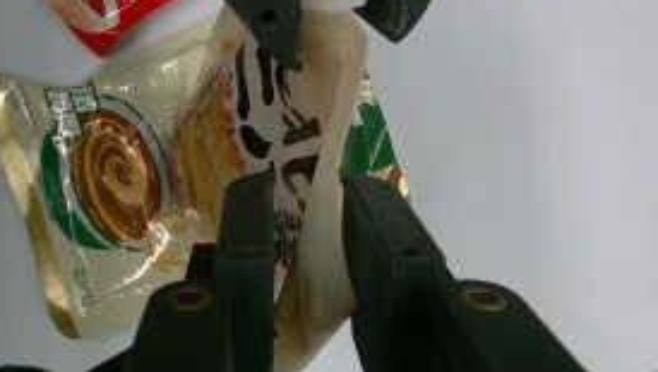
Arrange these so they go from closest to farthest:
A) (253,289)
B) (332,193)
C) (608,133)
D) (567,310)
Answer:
1. (253,289)
2. (332,193)
3. (567,310)
4. (608,133)

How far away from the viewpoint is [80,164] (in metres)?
0.213

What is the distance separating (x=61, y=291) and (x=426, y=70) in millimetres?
223

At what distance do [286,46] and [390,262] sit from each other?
0.040 meters

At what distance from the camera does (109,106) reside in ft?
0.719

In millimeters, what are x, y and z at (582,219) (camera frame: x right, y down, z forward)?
(149, 20, 332)

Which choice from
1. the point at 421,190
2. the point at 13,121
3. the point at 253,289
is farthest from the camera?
the point at 421,190

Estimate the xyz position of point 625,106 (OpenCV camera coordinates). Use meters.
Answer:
(0.187, -0.051, 0.357)

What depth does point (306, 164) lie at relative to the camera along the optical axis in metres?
0.093

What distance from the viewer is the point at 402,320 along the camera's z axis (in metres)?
0.071

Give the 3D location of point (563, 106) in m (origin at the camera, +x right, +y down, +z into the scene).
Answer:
(0.141, -0.049, 0.338)

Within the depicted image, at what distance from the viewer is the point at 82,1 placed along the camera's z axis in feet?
0.745

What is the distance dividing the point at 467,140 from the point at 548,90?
6.9 centimetres

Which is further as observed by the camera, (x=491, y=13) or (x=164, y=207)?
(x=491, y=13)

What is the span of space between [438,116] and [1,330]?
24.5 cm

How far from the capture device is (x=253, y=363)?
6.8 cm

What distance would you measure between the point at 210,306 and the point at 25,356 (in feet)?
0.649

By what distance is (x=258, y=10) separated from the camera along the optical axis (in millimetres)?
77

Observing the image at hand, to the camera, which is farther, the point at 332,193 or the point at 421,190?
the point at 421,190

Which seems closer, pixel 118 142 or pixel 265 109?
pixel 265 109

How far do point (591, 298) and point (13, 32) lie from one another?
0.345 metres

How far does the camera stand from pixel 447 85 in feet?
1.014

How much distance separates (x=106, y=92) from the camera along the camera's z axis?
22.0 cm
